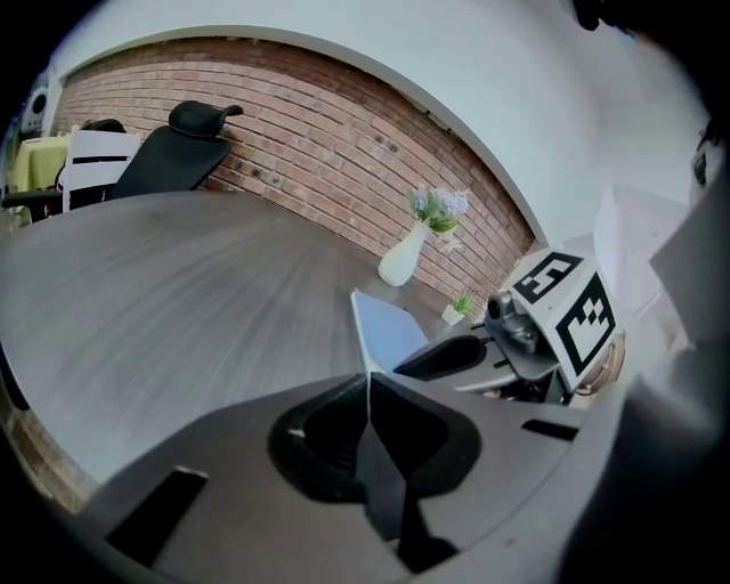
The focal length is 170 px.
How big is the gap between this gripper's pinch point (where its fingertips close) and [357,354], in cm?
9.1

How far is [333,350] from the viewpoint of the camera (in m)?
0.183

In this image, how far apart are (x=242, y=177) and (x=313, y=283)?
69.6 cm

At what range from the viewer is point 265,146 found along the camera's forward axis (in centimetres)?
51.5

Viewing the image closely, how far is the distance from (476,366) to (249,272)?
0.905 feet

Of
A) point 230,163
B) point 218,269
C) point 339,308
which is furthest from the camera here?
point 230,163

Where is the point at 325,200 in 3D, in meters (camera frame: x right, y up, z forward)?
(-0.172, 0.387, 0.663)

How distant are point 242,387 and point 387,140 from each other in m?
0.864

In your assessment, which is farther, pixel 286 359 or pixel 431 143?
pixel 431 143

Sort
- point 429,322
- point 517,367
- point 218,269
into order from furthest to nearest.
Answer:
point 429,322 → point 218,269 → point 517,367

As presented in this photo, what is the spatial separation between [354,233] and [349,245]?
10.5 centimetres

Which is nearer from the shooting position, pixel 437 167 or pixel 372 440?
pixel 372 440

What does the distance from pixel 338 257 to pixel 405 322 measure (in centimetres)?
26.2

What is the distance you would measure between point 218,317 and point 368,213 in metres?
0.708

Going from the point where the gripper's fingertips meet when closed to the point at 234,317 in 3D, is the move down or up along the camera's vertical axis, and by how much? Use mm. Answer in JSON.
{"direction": "up", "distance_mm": 29}

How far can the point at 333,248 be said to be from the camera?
522mm

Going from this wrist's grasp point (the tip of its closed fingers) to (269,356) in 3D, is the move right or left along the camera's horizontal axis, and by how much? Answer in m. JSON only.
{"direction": "left", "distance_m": 0.093}

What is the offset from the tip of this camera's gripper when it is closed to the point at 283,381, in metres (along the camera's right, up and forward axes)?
(-0.076, -0.020, 0.013)

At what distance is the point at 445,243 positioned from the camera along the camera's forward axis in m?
0.467

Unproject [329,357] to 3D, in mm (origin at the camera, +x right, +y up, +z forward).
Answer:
(-39, -69, 171)

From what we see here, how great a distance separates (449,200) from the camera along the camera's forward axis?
0.359m

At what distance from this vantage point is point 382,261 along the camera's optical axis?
51.5cm

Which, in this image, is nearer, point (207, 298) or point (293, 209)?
point (207, 298)

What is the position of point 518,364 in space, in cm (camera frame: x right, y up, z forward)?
(10.6, -5.1, 9.2)

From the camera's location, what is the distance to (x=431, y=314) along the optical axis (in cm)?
50.4

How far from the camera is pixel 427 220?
1.460ft

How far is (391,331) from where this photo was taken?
27.6 cm
